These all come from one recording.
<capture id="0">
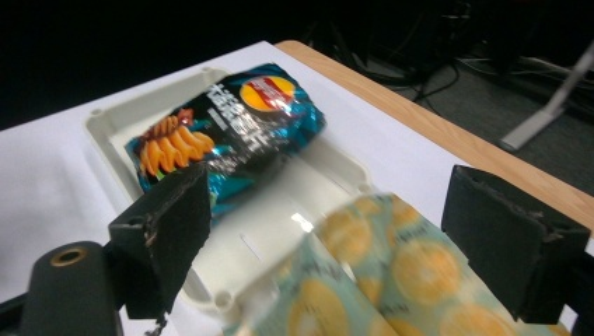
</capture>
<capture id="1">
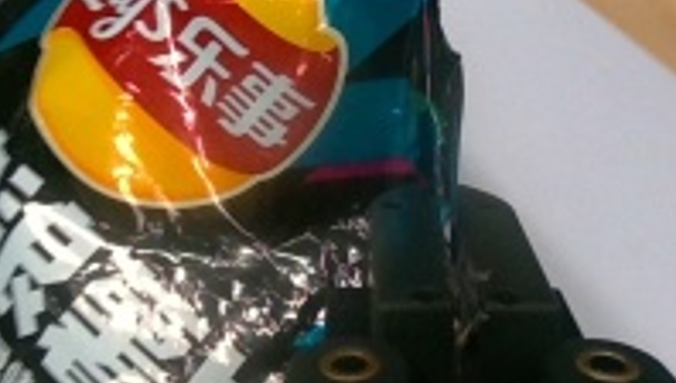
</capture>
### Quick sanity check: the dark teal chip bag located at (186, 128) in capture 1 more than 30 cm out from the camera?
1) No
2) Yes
1)

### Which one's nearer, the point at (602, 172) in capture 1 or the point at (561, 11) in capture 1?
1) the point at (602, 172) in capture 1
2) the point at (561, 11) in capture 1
1)

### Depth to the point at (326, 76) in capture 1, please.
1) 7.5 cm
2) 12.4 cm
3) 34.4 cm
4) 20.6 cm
2)

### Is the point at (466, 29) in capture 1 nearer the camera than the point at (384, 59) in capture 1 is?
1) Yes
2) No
2)

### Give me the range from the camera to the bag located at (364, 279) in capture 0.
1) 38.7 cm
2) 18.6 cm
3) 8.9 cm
2)

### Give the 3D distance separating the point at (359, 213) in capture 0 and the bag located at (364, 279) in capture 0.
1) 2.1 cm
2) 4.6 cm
2)

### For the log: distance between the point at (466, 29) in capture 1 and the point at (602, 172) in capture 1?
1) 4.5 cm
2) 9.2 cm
2)

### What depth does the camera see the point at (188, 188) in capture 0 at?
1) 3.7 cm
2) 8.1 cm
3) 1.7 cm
2)

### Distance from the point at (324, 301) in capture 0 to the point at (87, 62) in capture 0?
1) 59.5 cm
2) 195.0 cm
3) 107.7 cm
3)

